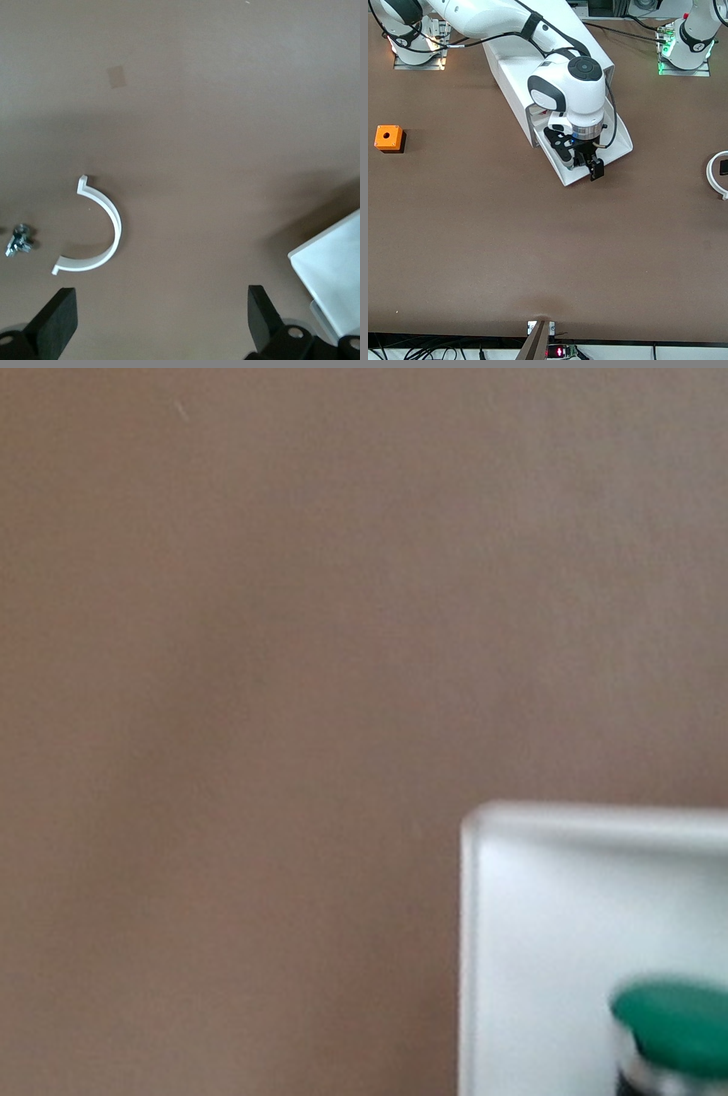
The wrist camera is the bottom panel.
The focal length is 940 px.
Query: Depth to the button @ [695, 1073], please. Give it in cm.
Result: 19.7 centimetres
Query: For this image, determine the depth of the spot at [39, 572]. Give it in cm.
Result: 35.7 centimetres
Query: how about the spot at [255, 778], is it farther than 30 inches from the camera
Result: No
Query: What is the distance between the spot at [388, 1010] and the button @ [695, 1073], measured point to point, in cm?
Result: 13.3 centimetres
